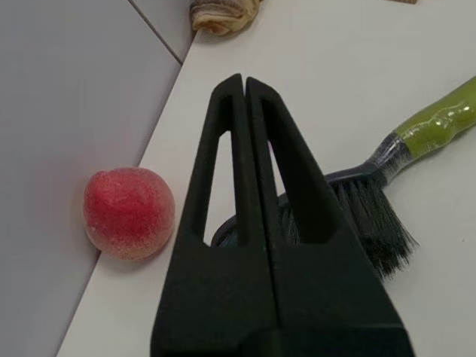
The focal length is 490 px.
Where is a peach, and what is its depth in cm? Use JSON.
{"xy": [129, 198], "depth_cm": 36.2}
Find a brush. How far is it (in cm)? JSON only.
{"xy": [423, 134], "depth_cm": 33.9}
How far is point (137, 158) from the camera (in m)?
0.461
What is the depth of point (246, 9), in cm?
46.2
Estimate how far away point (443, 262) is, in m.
0.324
